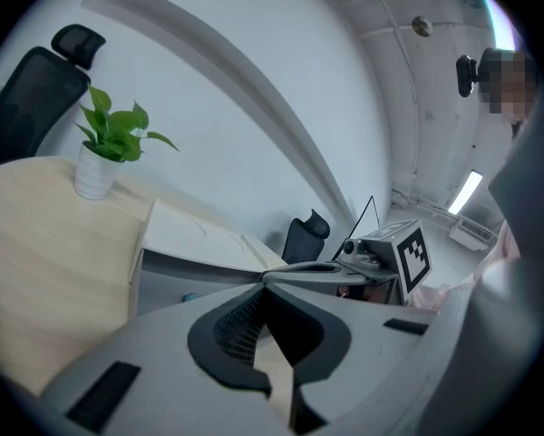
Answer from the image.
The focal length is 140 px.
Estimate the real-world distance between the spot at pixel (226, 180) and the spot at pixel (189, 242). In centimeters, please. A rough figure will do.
65 cm
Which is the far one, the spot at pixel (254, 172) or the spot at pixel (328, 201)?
the spot at pixel (328, 201)
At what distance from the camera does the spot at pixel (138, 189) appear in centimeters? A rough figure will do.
35 cm
